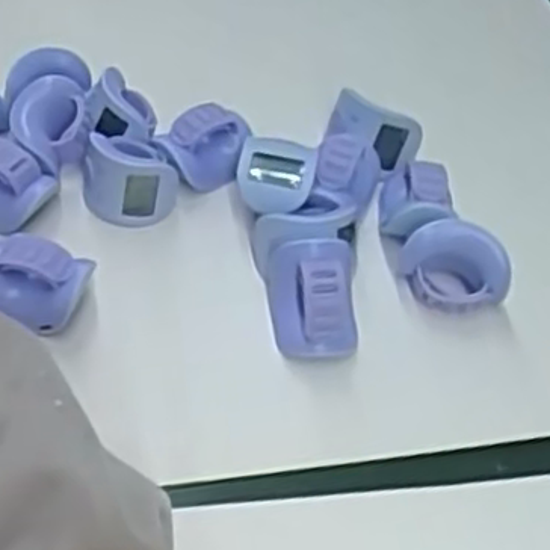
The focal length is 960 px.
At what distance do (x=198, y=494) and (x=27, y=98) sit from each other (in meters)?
0.170

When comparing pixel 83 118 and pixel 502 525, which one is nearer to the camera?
pixel 502 525

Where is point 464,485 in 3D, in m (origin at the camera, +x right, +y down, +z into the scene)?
(0.061, 0.068, 0.332)

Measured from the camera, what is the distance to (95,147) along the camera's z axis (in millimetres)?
375

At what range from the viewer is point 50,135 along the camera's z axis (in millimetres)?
376

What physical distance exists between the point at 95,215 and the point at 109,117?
0.042 meters

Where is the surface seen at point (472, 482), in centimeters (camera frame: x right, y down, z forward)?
(6.4, 6.7, 33.3)

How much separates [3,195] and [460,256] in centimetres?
17.7

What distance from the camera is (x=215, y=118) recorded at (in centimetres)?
38.6

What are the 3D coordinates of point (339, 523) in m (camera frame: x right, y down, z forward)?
(0.020, 0.079, 0.321)

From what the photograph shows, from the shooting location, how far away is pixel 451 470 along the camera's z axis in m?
0.333

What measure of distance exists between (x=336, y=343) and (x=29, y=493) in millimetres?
144

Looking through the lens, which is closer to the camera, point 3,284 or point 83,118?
point 3,284

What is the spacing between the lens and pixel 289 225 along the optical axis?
0.355 m

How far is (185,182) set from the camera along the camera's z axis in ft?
1.286

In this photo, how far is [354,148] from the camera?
0.382m

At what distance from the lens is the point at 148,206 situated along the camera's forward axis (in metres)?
0.380

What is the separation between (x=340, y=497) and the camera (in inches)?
12.79

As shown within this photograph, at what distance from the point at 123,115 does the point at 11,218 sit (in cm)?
6.3

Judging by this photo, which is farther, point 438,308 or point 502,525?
point 438,308
